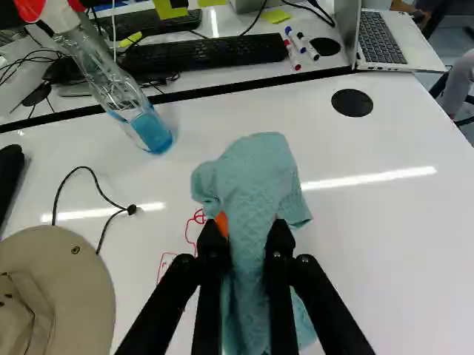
How wide is the bottle from the gripper's point of view? Tell me briefly.
=> I'd estimate 2.5 in.
Give me the range from the camera to the hat. Tell me briefly.
=> I'd say 10.0 in.
From the camera's point of view, which is nearer: the bottle or the black disc seen at [351, 103]? Tell me briefly.
=> Going with the bottle.
